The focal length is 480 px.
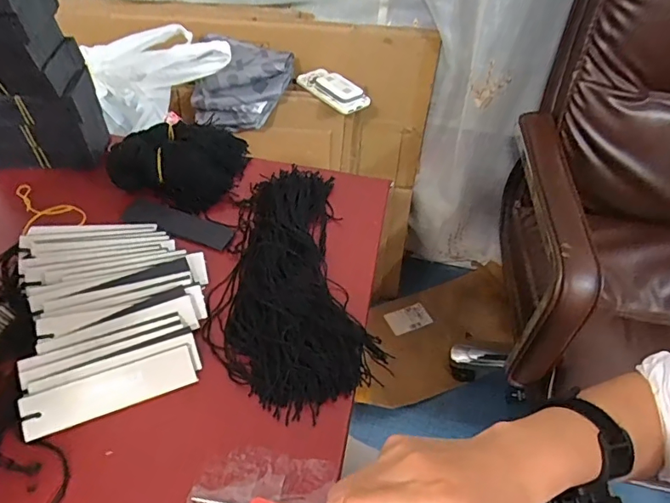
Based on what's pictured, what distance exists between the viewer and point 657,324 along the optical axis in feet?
2.81

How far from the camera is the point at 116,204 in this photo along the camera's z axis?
52.4cm

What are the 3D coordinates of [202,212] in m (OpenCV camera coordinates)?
(-0.148, -0.043, 0.534)

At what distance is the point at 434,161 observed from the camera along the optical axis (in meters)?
1.17

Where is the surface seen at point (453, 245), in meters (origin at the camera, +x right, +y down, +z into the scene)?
(0.330, -0.018, 1.328)

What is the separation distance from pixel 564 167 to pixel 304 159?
0.53 m

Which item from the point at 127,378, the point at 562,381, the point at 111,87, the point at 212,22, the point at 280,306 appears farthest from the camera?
the point at 212,22

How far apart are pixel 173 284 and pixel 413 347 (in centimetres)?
93.2

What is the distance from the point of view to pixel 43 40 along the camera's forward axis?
47.5 cm

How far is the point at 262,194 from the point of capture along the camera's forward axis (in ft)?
1.79

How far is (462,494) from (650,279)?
83.9 centimetres

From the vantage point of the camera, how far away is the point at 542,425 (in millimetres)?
332

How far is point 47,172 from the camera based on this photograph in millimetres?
569

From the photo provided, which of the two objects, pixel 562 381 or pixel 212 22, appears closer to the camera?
pixel 562 381

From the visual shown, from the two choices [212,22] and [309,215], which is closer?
[309,215]

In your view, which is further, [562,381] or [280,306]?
[562,381]

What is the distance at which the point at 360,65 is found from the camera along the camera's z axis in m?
1.11

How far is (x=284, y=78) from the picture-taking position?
0.98m

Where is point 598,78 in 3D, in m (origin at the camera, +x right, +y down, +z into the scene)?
(0.455, -0.299, 0.825)

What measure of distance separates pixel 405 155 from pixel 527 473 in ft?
3.11

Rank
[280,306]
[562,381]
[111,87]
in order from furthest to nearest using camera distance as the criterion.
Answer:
1. [562,381]
2. [111,87]
3. [280,306]

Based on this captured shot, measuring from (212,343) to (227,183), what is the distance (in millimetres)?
216

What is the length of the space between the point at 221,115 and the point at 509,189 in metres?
0.64
